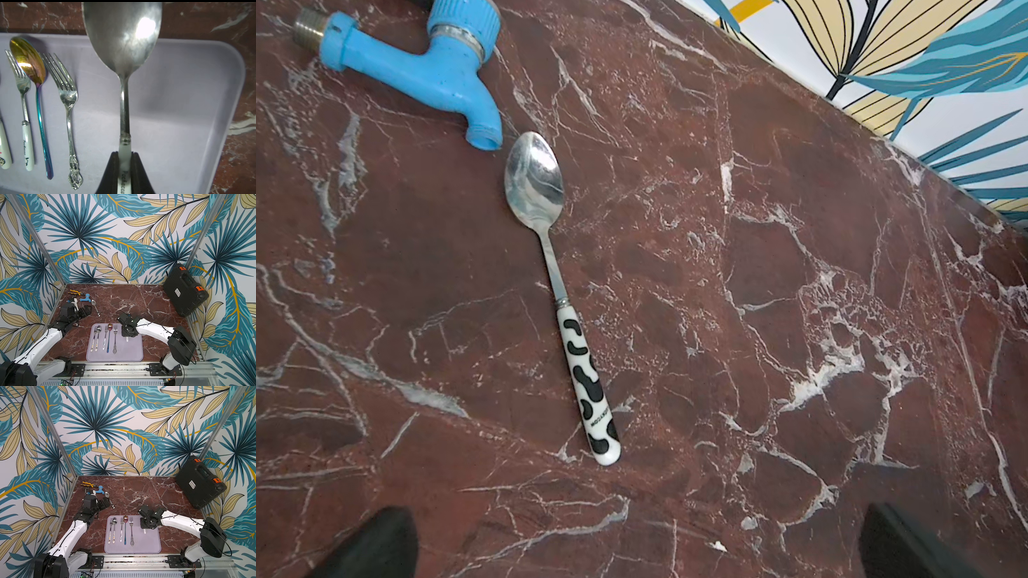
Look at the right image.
1. Please report the left/right offset of the cow-patterned spoon @ (550,246) from the gripper. I need it in centimeters. Round it.
Left 5 centimetres.
2. how far do the fingers have to go forward to get to the cow-patterned spoon @ (550,246)
I need it in centimeters. Round it.
19 centimetres.
